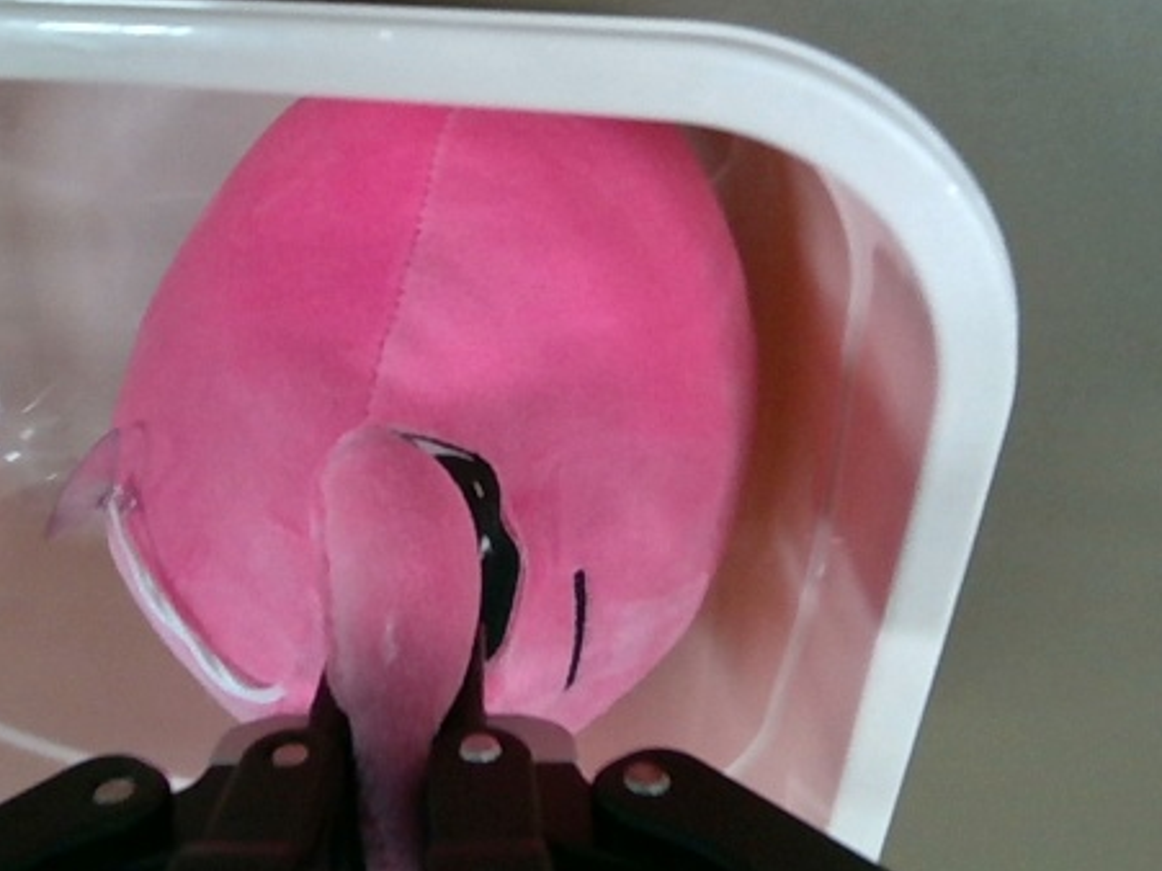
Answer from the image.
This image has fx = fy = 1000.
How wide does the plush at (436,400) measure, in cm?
13.3 cm
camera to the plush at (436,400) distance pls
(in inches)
6.4 in
